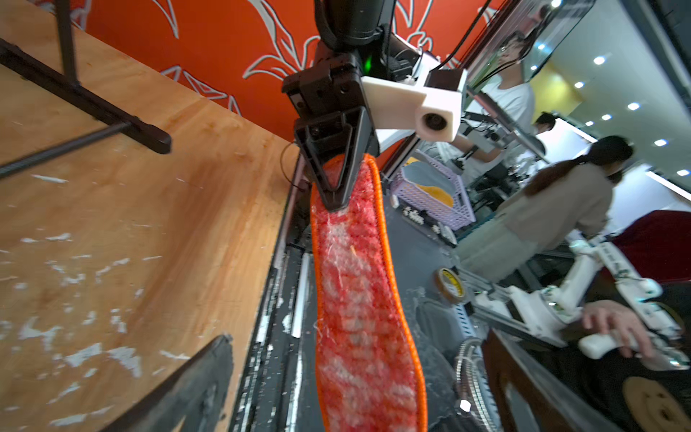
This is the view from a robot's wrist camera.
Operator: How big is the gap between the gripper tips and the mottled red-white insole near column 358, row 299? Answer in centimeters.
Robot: 7.4 centimeters
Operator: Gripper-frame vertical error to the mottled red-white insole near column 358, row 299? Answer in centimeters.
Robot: down 4.0 centimeters
